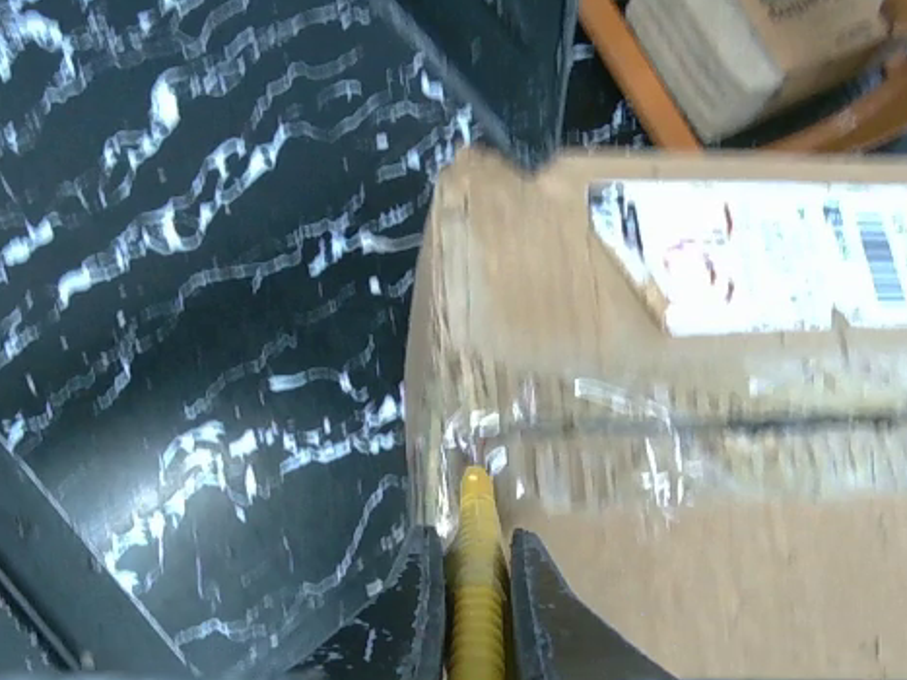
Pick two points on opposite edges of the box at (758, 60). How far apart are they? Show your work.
Physical size ~ 12.1 cm
Opposite edges: (651, 60), (867, 60)
Apparent size = 867 - 651 = 216 px
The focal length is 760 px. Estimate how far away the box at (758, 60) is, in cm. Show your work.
Depth = focal length * physical size / apparent size = 760 * 12.1 / 216 = 42.6 cm
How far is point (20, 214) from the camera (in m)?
0.40
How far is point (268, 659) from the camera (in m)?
0.37
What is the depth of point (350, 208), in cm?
42.7
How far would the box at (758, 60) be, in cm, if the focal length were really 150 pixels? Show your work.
Depth = focal length * physical size / apparent size = 150 * 12.1 / 216 = 8.4 cm
